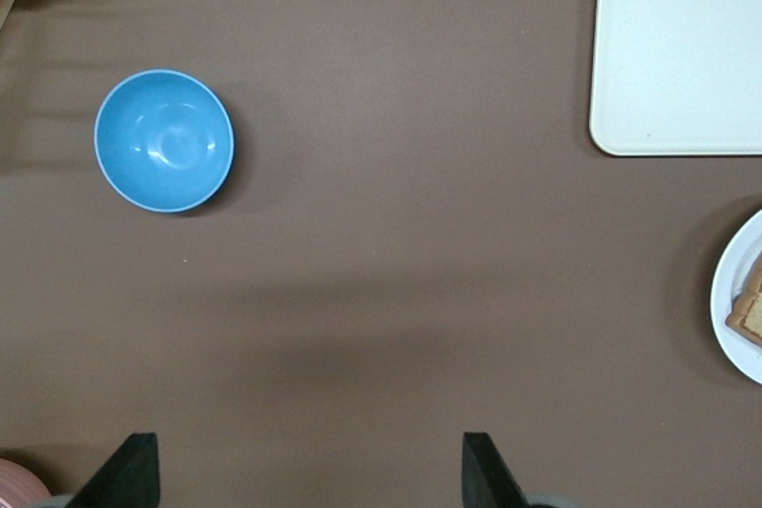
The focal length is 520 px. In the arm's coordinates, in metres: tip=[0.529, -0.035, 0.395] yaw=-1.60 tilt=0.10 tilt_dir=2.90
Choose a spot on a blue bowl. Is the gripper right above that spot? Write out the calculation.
Blue bowl: at (164, 136)
Spot straight below the gripper: (342, 238)
Gap right in the image ≈ -0.179 m
Gap up in the image ≈ 0.112 m
Image right, in the arm's axes = (cos(yaw), sin(yaw)) = (cos(-1.60), sin(-1.60)) = (-0.029, -1.000)
Image up, in the arm's axes = (-sin(yaw), cos(yaw)) = (1.000, -0.029)
Move = gap right × image right + gap up × image up = -0.179 × (-0.029, -1.000) + 0.112 × (1.000, -0.029) = (0.117, 0.176) m
Target = tip + move = (0.529, -0.035) + (0.117, 0.176) = (0.646, 0.141) m
Length of the move = √(0.117² + 0.176²) = 0.211 m
Lined up (within 0.02 m)? 0.211 ≥ 0.02, so no
